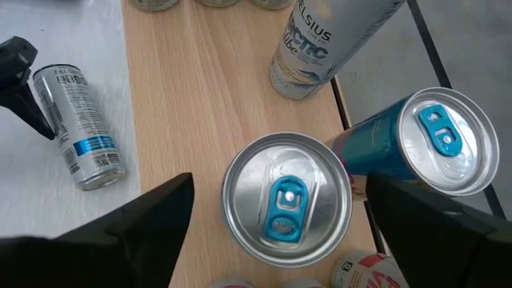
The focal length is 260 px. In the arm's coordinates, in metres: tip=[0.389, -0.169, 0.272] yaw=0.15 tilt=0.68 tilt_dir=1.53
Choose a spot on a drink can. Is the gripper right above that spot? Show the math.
Drink can: at (286, 202)
Where the gripper would land: (277, 188)
Offset right in the picture ~ 0.003 m
Offset up in the picture ~ -0.006 m
Picture right, in the arm's axes = (cos(yaw), sin(yaw)) = (cos(0.15), sin(0.15)) = (0.989, 0.149)
Picture up, in the arm's axes = (-sin(yaw), cos(yaw)) = (-0.149, 0.989)
Move = offset right * picture right + offset up * picture up = 0.003 * (0.989, 0.149) + (-0.006) * (-0.149, 0.989) = (0.004, -0.005) m
Goal = tip + move = (0.389, -0.169) + (0.004, -0.005) = (0.393, -0.174) m
Distance to move = sqrt(0.004**2 + (-0.005)**2) = 0.006 m
Lined up (within 0.02 m)? 0.006 < 0.02, so yes
